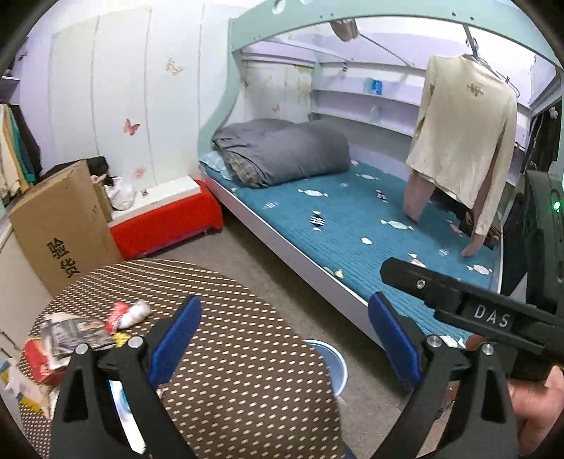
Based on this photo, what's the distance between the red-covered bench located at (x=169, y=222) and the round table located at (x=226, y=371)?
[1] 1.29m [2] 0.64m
[1]
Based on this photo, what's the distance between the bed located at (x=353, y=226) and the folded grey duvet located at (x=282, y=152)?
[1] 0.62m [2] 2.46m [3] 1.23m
[1]
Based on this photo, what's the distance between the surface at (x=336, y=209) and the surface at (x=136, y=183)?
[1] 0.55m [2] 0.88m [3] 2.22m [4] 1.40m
[4]
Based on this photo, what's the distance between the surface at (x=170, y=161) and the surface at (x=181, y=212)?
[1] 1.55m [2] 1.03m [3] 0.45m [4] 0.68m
[3]
